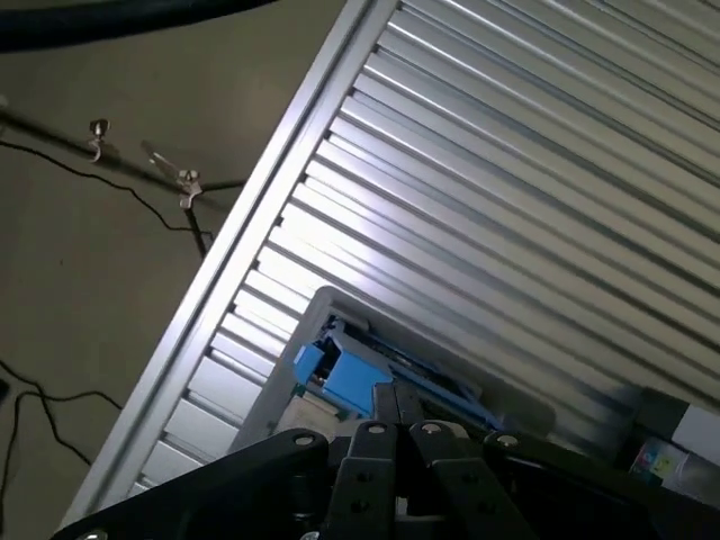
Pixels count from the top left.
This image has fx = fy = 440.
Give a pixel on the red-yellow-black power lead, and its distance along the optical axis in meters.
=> I don't see the red-yellow-black power lead anywhere in the frame.
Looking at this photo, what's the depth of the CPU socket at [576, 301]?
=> I don't see a CPU socket.
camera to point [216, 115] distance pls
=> About 1.269 m
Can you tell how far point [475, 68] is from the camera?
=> About 0.359 m
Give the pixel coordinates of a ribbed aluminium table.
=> [540, 169]
